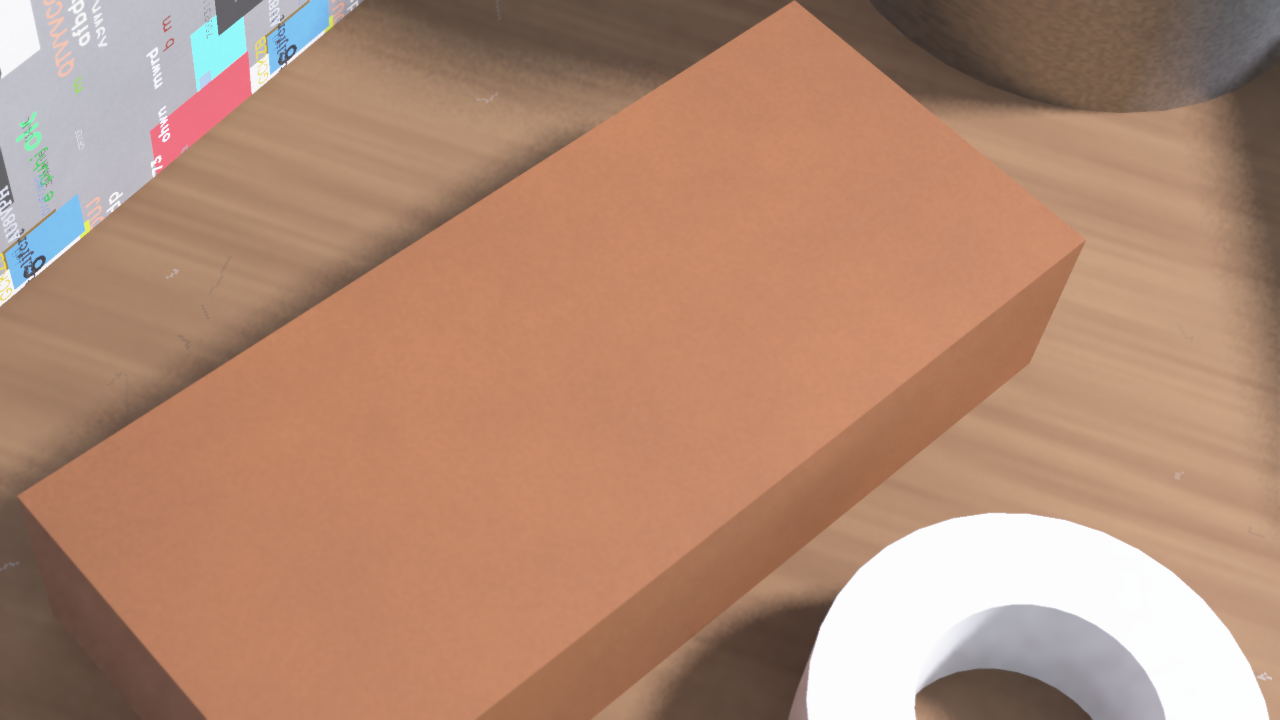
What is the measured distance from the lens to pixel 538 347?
0.260m

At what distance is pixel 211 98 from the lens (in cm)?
30.8

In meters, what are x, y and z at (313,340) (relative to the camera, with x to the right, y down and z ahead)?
(-0.042, -0.002, 0.257)

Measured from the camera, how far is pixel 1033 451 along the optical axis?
29.5 centimetres

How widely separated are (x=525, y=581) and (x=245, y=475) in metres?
0.037

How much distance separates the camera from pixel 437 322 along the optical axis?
261mm

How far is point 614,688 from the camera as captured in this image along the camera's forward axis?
0.862ft

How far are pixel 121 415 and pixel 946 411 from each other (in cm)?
11.7

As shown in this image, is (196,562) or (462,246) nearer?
(196,562)

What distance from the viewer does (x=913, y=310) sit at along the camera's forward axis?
26.9cm

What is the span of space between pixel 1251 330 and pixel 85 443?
175mm

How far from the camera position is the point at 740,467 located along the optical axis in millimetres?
253

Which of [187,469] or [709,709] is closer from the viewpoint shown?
[187,469]

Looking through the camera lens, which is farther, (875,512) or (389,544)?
(875,512)

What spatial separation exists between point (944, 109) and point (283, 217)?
0.357 feet

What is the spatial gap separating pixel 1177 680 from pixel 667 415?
0.238 ft

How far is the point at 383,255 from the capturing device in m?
0.304

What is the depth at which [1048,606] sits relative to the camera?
0.850ft

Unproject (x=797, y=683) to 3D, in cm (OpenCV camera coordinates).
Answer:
(2.1, 4.3, 27.1)

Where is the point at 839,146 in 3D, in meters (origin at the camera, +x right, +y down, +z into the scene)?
(0.028, -0.030, 0.284)

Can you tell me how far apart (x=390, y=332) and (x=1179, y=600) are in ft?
0.353
